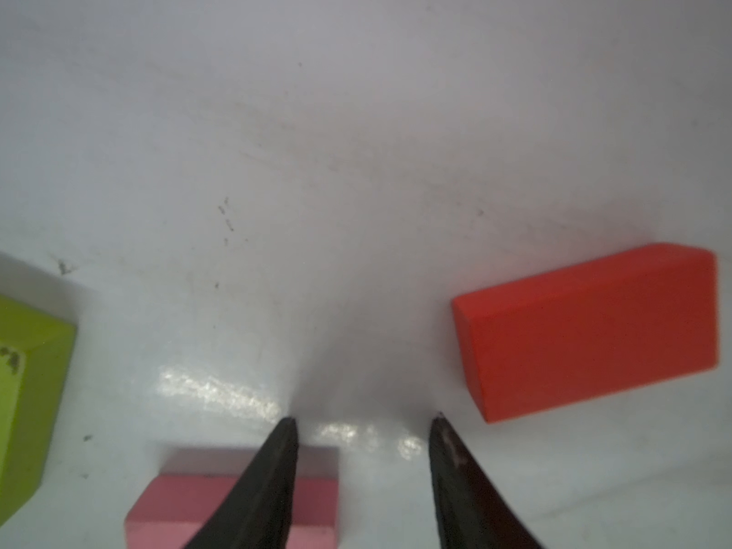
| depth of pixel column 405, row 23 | 73 mm. |
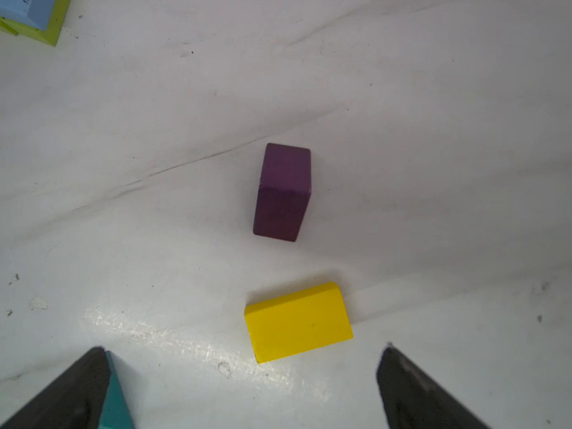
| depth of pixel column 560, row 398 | 204 mm. |
